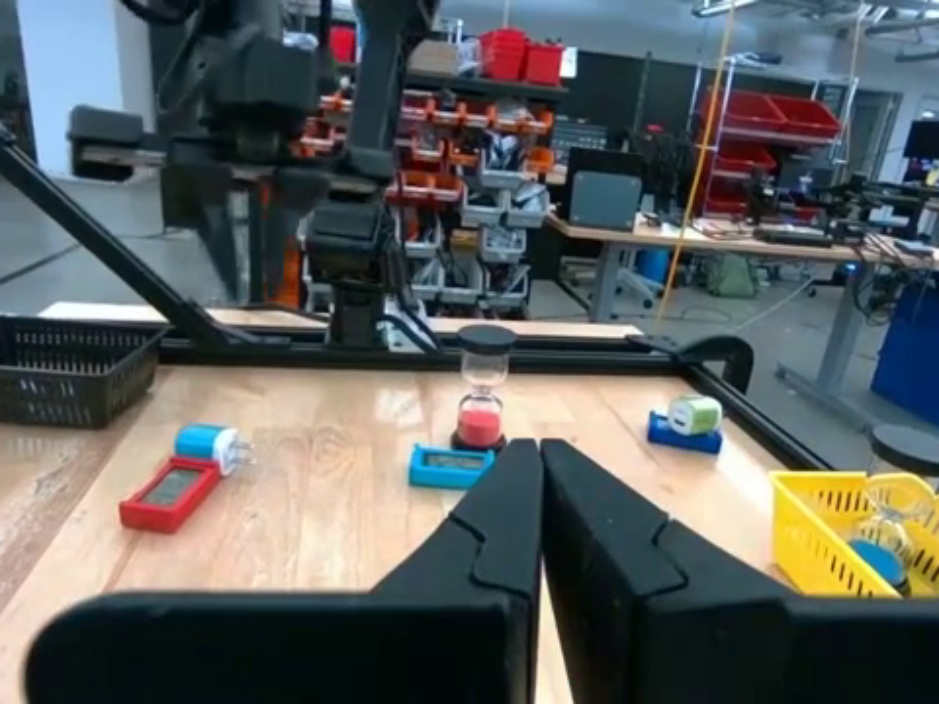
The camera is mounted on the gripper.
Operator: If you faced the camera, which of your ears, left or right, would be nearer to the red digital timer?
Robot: right
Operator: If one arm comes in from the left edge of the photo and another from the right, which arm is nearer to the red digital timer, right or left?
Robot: left
